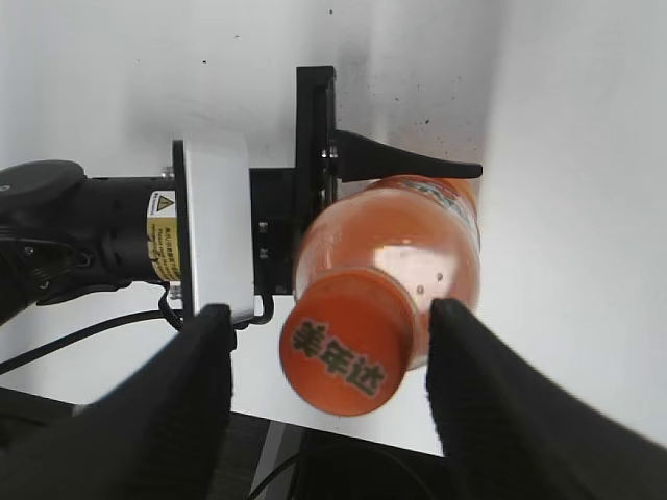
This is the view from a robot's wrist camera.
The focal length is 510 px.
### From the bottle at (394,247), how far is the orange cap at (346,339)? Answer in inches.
Looks like 1.3 in.

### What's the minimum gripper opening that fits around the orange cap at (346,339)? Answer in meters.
Somewhere near 0.026 m.

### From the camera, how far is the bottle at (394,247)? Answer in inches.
Its depth is about 4.9 in.

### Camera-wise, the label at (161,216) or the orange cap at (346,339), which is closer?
the orange cap

